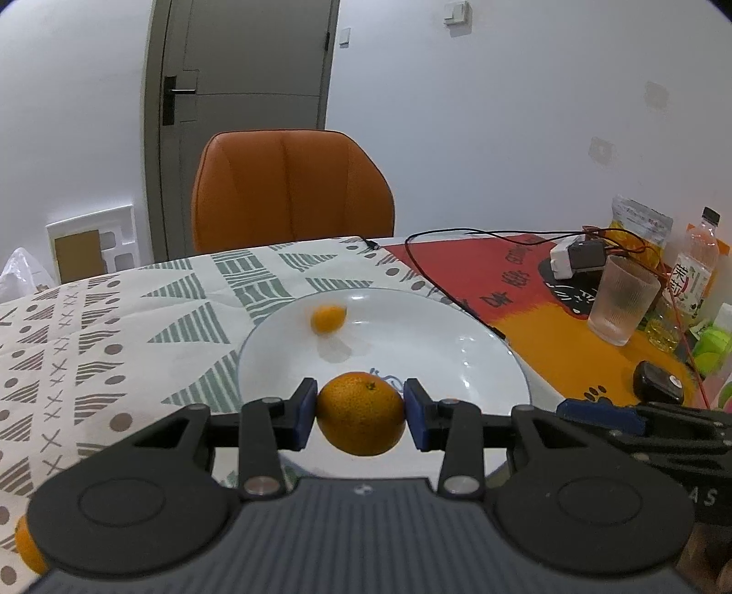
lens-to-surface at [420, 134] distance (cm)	104.4
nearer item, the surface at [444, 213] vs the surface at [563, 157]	surface at [563, 157]
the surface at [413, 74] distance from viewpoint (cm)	98.2
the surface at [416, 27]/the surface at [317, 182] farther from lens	surface at [416, 27]
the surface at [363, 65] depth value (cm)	118.3
